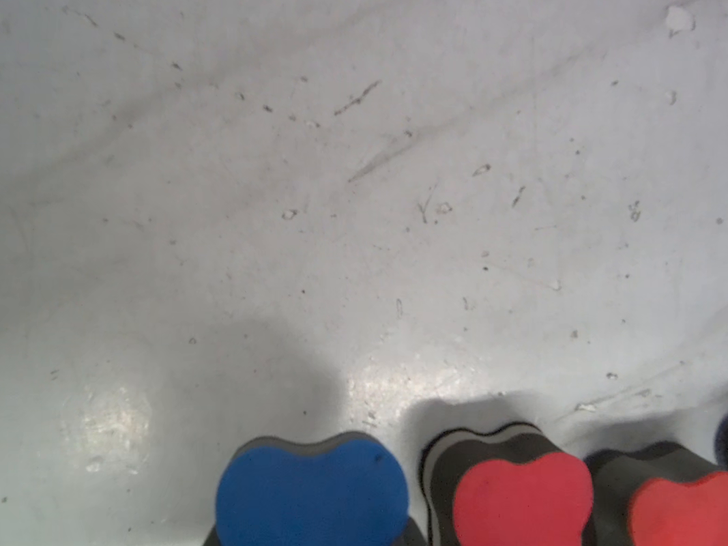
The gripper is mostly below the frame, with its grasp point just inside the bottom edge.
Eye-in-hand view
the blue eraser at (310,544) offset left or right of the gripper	0.001 m right
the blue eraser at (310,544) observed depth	0.078 m
